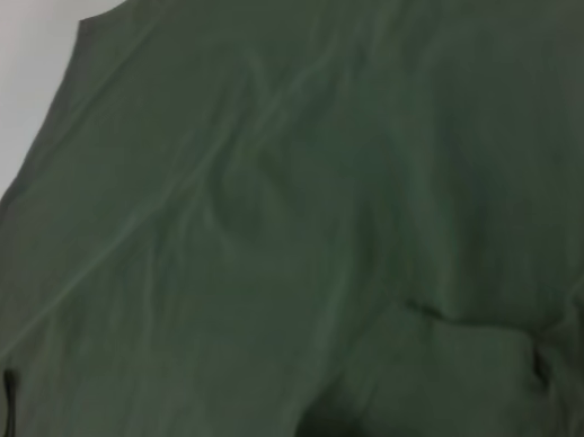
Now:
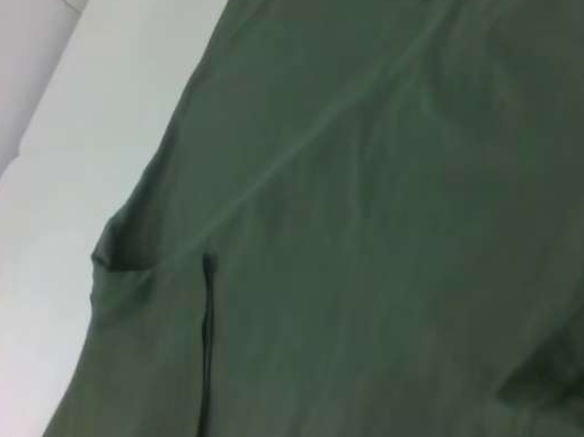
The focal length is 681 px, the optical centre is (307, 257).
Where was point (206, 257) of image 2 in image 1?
[8, 372]
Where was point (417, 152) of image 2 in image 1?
[201, 261]
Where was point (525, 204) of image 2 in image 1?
[283, 307]
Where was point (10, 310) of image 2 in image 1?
out of view
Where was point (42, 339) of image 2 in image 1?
out of view
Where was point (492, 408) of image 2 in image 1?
out of view
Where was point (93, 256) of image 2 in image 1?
out of view
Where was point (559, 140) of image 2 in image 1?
[309, 249]
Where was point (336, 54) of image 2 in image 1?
[138, 169]
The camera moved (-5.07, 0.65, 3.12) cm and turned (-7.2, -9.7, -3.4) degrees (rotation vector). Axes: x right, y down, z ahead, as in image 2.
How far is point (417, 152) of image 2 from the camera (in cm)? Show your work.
Match in image 1: (201, 261)
Lens distortion: small
With the camera's turn undone = (201, 261) rotated by (7.2, 9.7, 3.4) degrees = (319, 172)
Shift in x = 319 - 417 = -98 px
Pixels from centre = 319 - 307 = 12 px
Depth = (focal length * move right - pixels from centre * move ahead) / shift = (681 * (-5.07) - 12 * 3.12) / (-98) = (-3452.67 - 37.44) / (-98) = -3490.11 / (-98) = 35.6 cm
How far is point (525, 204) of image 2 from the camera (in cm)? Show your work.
Match in image 1: (283, 307)
Lens distortion: small
With the camera's turn undone = (283, 307) rotated by (7.2, 9.7, 3.4) degrees = (398, 223)
Shift in x = 398 - 525 = -127 px
Pixels from centre = 398 - 307 = 91 px
Depth = (focal length * move right - pixels from centre * move ahead) / shift = (681 * (-5.07) - 91 * 3.12) / (-127) = (-3452.67 - 283.92) / (-127) = -3736.59 / (-127) = 29.4 cm
